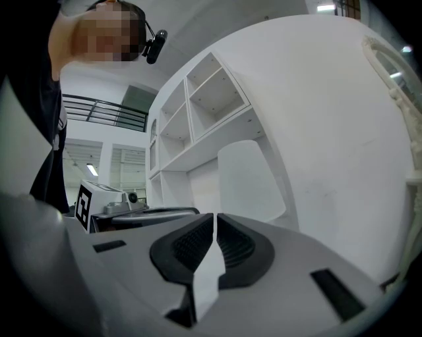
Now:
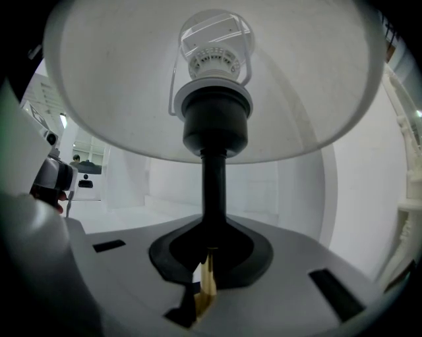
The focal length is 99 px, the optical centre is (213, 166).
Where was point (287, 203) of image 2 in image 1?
[297, 210]
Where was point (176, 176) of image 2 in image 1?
[218, 205]
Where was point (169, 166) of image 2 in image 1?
[210, 198]
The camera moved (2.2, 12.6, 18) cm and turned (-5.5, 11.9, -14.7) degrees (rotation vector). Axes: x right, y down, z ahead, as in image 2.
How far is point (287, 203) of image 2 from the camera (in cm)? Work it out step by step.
In image 1: (297, 210)
Lens distortion: too large to triangulate
Estimated depth: about 23.5 cm
